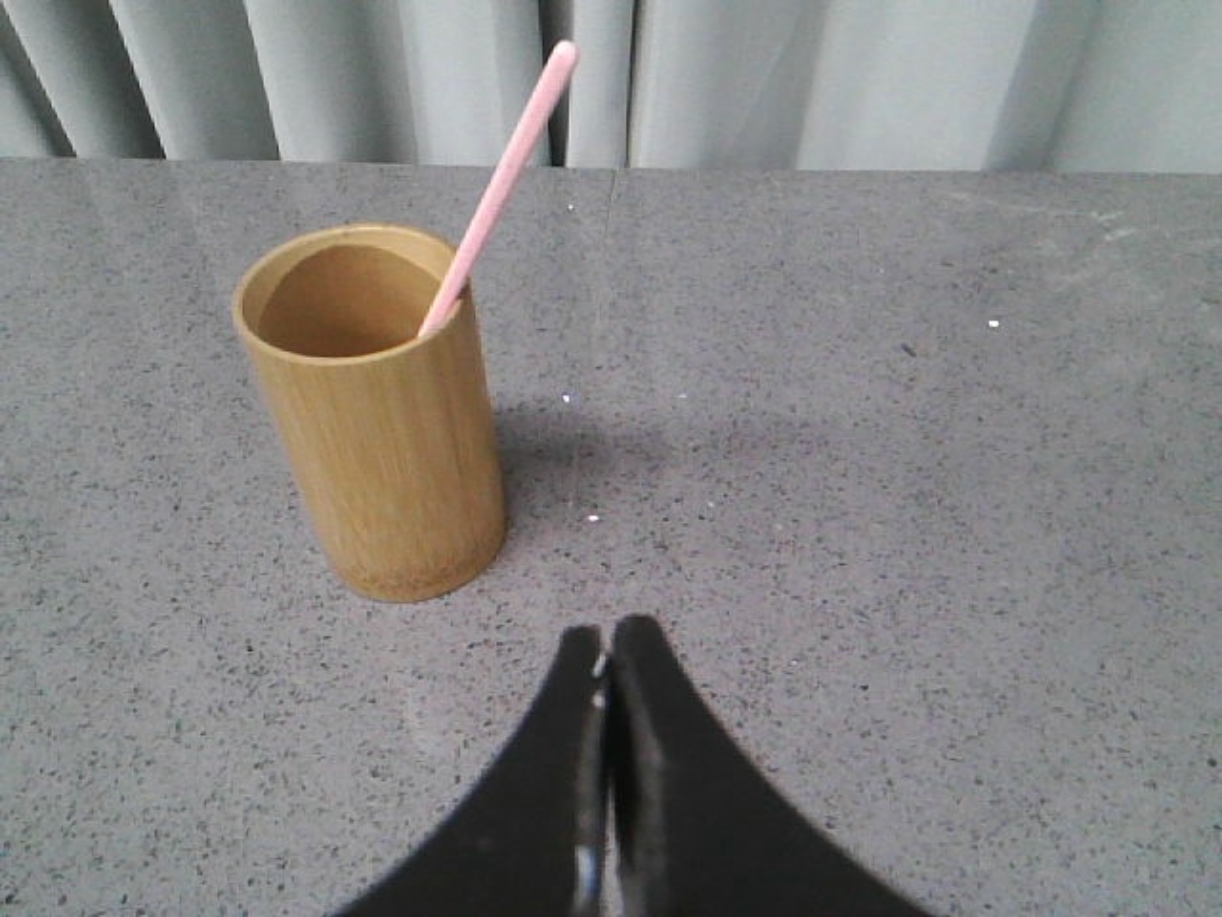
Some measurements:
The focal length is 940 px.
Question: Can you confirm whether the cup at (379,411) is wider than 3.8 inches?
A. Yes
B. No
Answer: B

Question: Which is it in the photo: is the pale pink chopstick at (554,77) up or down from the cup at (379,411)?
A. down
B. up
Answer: B

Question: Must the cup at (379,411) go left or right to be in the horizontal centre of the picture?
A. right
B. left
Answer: A

